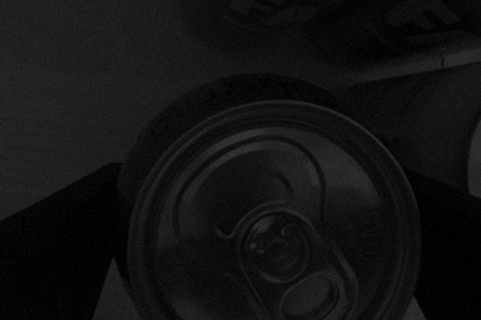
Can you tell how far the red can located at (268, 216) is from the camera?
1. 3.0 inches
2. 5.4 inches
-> 1
